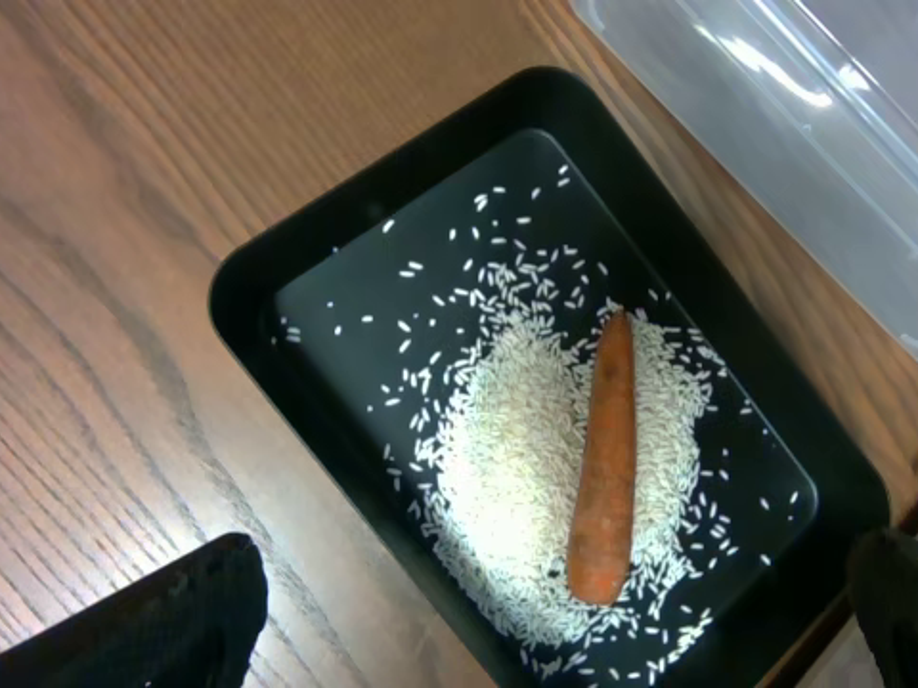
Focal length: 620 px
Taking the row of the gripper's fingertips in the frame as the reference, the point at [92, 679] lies below it.
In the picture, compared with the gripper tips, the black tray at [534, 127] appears higher.
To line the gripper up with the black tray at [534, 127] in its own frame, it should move 0.9 cm to the left and 3.4 cm up.
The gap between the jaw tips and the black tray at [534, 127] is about 25.3 cm.
